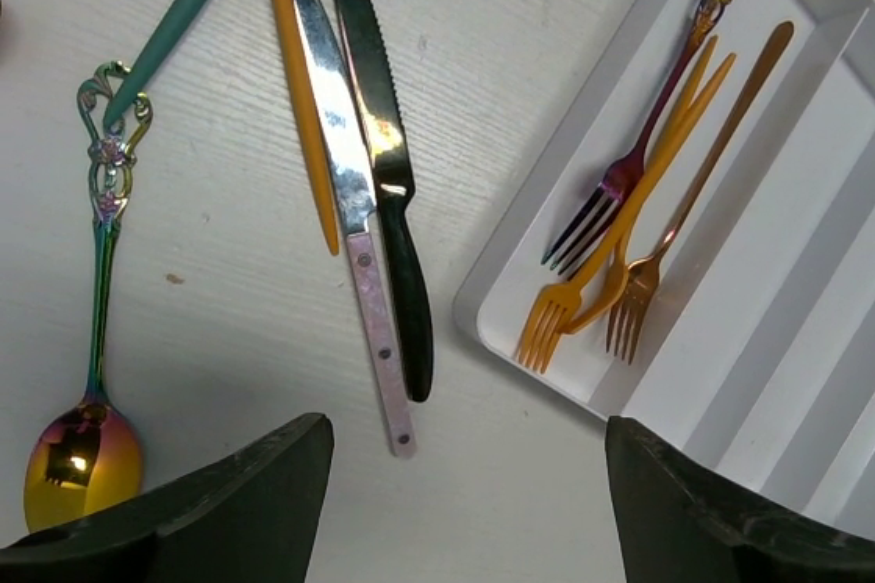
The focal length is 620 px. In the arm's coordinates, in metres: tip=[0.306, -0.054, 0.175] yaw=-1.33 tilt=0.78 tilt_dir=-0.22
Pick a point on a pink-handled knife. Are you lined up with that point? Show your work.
Pink-handled knife: pixel (367, 277)
Where the gripper would land if lowered straight down: (343, 333)
Offset right in the picture: about 0.011 m
Offset up in the picture: about 0.026 m
Picture right, in the arm's axes = (cos(yaw), sin(yaw)) = (cos(-1.33), sin(-1.33)) = (0.238, -0.971)
Picture up, in the arm's axes = (-sin(yaw), cos(yaw)) = (0.971, 0.238)
Move = offset right * picture right + offset up * picture up = 0.011 * (0.238, -0.971) + 0.026 * (0.971, 0.238) = (0.028, -0.004) m
New position = tip + move = (0.306, -0.054) + (0.028, -0.004) = (0.334, -0.058) m
Length of the move = sqrt(0.028^2 + (-0.004)^2) = 0.028 m
Lined up (within 0.02 m)? 0.028 >= 0.02, so no
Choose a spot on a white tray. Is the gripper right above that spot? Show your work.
White tray: pixel (516, 244)
Where the gripper would land if lowered straight down: (343, 333)
Offset right in the picture: about 0.074 m
Offset up in the picture: about 0.042 m
Picture right, in the arm's axes = (cos(yaw), sin(yaw)) = (cos(-1.33), sin(-1.33)) = (0.238, -0.971)
Picture up, in the arm's axes = (-sin(yaw), cos(yaw)) = (0.971, 0.238)
Move = offset right * picture right + offset up * picture up = 0.074 * (0.238, -0.971) + 0.042 * (0.971, 0.238) = (0.058, -0.062) m
New position = tip + move = (0.306, -0.054) + (0.058, -0.062) = (0.364, -0.116) m
Length of the move = sqrt(0.058^2 + (-0.062)^2) = 0.085 m
Lined up (within 0.02 m)? 0.085 >= 0.02, so no
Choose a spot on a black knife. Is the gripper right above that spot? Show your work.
Black knife: pixel (399, 216)
Where the gripper would land if lowered straight down: (343, 333)
Offset right in the picture: about 0.027 m
Offset up in the picture: about 0.054 m
Picture right, in the arm's axes = (cos(yaw), sin(yaw)) = (cos(-1.33), sin(-1.33)) = (0.238, -0.971)
Picture up, in the arm's axes = (-sin(yaw), cos(yaw)) = (0.971, 0.238)
Move = offset right * picture right + offset up * picture up = 0.027 * (0.238, -0.971) + 0.054 * (0.971, 0.238) = (0.059, -0.013) m
New position = tip + move = (0.306, -0.054) + (0.059, -0.013) = (0.365, -0.067) m
Length of the move = sqrt(0.059^2 + (-0.013)^2) = 0.060 m
Lined up (within 0.02 m)? 0.060 >= 0.02, so no
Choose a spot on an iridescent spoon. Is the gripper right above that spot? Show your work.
Iridescent spoon: pixel (69, 464)
Where the gripper would land if lowered straight down: (343, 333)
Offset right in the picture: about -0.116 m
Offset up in the picture: about -0.045 m
Picture right, in the arm's axes = (cos(yaw), sin(yaw)) = (cos(-1.33), sin(-1.33)) = (0.238, -0.971)
Picture up, in the arm's axes = (-sin(yaw), cos(yaw)) = (0.971, 0.238)
Move = offset right * picture right + offset up * picture up = -0.116 * (0.238, -0.971) + (-0.045) * (0.971, 0.238) = (-0.071, 0.102) m
New position = tip + move = (0.306, -0.054) + (-0.071, 0.102) = (0.235, 0.048) m
Length of the move = sqrt((-0.071)^2 + 0.102^2) = 0.124 m
Lined up (within 0.02 m)? 0.124 >= 0.02, so no
